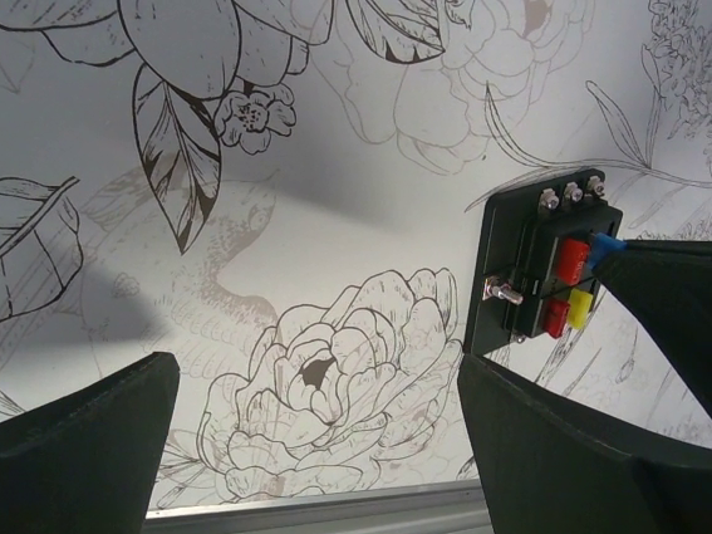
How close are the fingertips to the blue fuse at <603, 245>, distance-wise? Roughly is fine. about 15 cm
